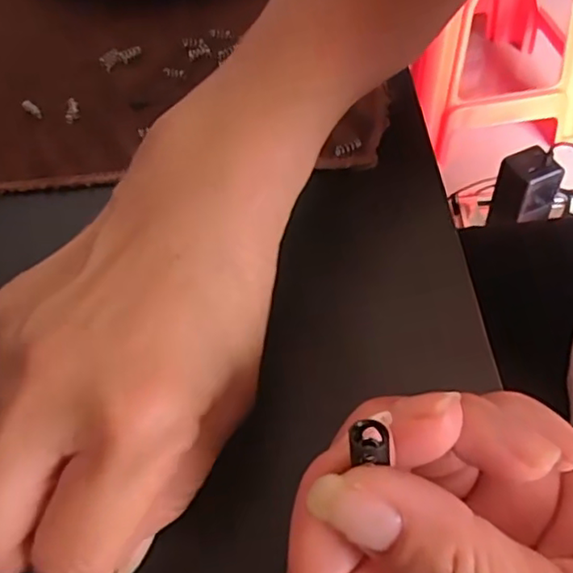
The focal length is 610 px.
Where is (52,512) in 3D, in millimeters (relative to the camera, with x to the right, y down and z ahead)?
(-58, 55, 159)

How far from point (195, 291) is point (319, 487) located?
61mm

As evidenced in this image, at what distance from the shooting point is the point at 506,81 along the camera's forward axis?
151.6cm

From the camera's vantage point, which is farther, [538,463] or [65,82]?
[65,82]

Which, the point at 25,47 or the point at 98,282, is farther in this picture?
the point at 25,47

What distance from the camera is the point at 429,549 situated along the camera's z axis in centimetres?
13.5

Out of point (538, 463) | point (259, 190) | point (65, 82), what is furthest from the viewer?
point (65, 82)

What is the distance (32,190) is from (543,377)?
0.342 meters

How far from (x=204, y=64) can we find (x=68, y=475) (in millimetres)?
249

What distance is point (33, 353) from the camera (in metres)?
0.160

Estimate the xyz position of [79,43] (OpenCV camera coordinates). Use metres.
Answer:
(-0.126, -0.149, 0.353)

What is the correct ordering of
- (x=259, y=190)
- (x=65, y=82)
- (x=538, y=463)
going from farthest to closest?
(x=65, y=82), (x=259, y=190), (x=538, y=463)

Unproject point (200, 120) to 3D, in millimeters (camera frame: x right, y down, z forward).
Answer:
(-28, -55, 195)

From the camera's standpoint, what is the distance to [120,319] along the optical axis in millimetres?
163

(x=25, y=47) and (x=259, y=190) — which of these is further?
(x=25, y=47)

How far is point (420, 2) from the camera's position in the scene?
255mm

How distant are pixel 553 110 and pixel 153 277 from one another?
4.010 ft

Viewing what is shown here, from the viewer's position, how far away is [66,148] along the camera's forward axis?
31.1 centimetres

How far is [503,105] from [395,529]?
1.171 m

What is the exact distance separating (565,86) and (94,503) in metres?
1.243

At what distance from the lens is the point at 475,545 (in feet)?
0.440

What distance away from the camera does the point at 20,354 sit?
16.4cm

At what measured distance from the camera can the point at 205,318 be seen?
0.561 feet
